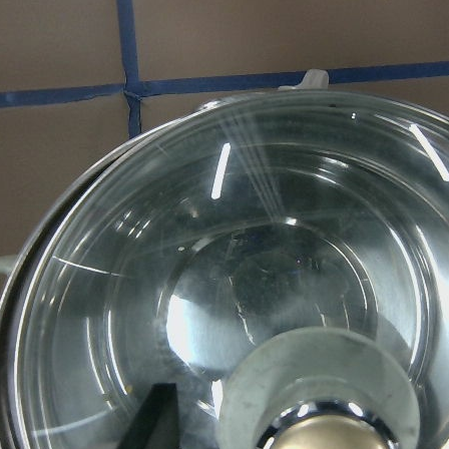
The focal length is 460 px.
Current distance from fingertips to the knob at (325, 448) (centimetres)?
3.0 centimetres from the fingertips.
